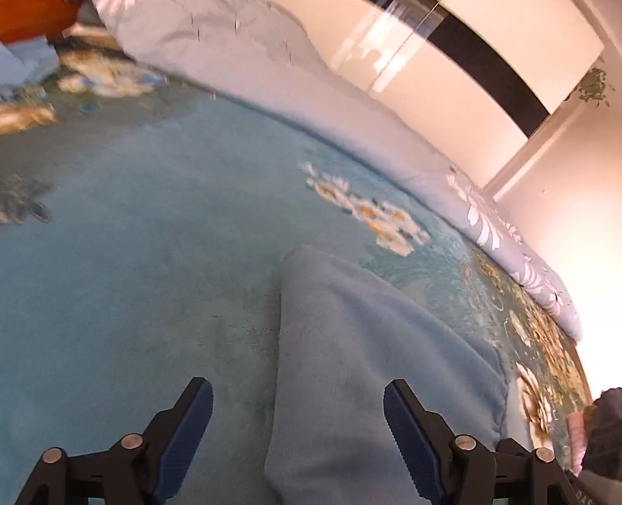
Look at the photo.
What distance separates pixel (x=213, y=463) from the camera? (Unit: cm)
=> approximately 10.7 centimetres
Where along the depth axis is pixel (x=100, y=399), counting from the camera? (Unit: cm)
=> approximately 9.9 centimetres
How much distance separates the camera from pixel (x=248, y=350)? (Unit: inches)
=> approximately 6.4 inches
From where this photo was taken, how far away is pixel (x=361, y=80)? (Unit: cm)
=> approximately 154.1 centimetres
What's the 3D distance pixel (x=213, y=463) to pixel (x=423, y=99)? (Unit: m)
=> approximately 1.944 metres
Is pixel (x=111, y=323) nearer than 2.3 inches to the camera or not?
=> no
